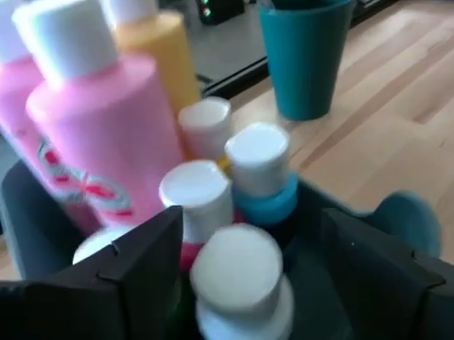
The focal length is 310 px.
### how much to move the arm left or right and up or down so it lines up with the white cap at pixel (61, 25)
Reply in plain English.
Approximately 0.059 m to the left and 0.066 m up.

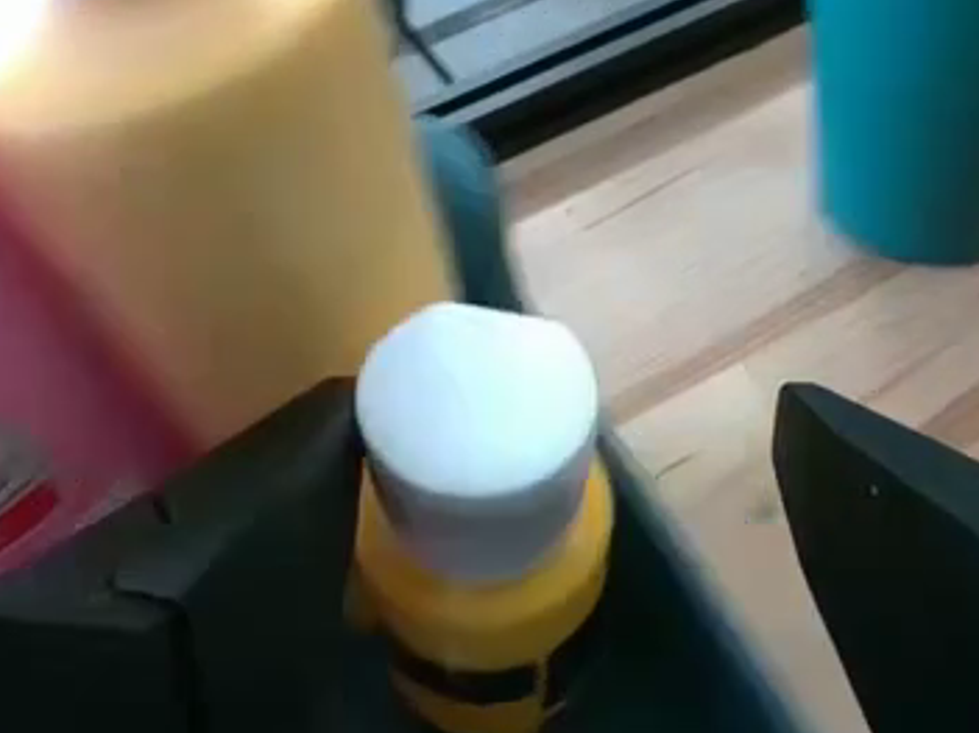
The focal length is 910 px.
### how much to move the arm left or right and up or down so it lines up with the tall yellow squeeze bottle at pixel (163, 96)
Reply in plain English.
Approximately 0.040 m to the left and 0.042 m up.

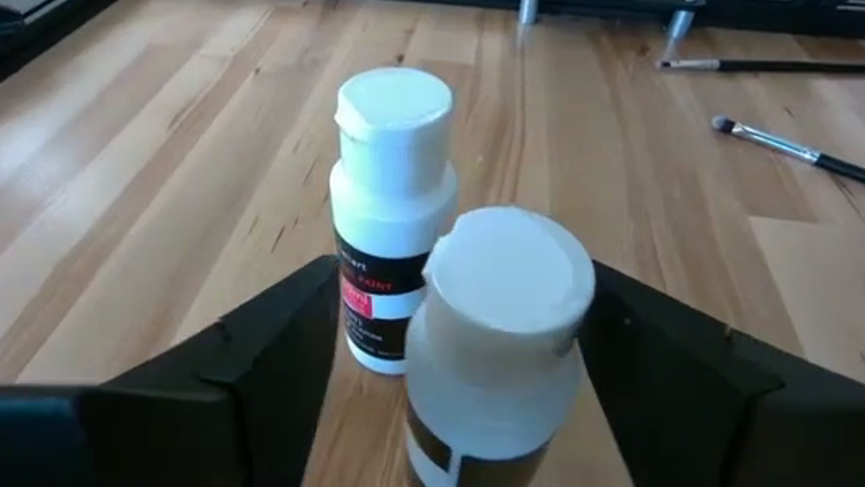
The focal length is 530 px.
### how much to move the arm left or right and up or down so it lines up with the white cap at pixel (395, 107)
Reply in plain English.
Approximately 0.014 m to the left and 0.034 m up.

